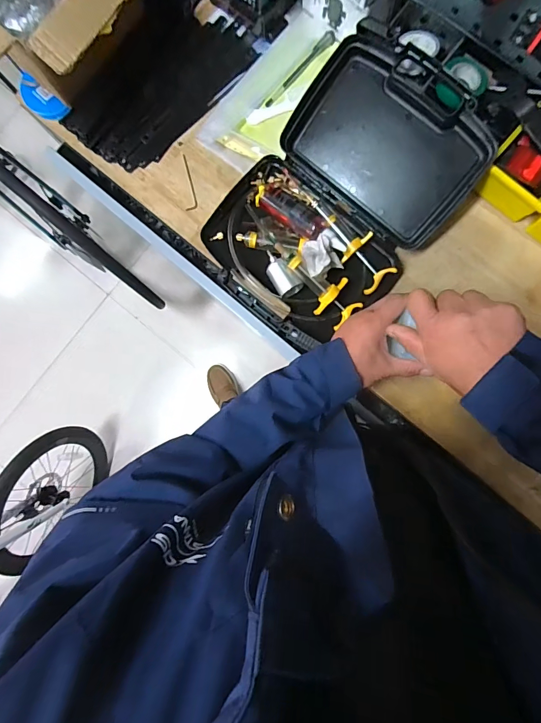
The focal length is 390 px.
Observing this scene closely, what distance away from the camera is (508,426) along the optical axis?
1.160 feet

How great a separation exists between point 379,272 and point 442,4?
0.372m

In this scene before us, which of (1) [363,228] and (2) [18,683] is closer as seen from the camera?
(2) [18,683]

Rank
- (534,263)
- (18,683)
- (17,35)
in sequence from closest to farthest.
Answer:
1. (18,683)
2. (17,35)
3. (534,263)

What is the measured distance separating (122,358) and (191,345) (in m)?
0.276

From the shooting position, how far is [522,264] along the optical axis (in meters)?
0.598

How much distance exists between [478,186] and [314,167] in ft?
0.826

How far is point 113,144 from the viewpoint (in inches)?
24.22

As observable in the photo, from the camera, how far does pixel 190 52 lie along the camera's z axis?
0.620 m

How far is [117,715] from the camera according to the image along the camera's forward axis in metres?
0.182

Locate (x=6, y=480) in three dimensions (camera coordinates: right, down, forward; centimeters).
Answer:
(-74.5, 33.7, 109.1)

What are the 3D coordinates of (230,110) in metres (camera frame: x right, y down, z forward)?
(-0.064, -0.397, 0.613)

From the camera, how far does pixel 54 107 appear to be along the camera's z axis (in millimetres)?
627

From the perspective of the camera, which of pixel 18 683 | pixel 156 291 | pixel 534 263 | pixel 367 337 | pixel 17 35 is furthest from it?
pixel 156 291

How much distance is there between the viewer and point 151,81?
0.607 m

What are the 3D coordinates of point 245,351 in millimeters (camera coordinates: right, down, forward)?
(-101, -42, 1550)

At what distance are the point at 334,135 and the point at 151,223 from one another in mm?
377

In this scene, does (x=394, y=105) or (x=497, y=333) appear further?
(x=394, y=105)

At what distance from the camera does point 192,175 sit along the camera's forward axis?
62.3cm

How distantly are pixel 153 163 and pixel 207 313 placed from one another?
2.989 feet

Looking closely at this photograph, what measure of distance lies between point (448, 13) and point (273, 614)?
2.423 feet

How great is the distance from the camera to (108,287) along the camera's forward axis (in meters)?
1.441

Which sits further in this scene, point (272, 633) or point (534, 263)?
point (534, 263)
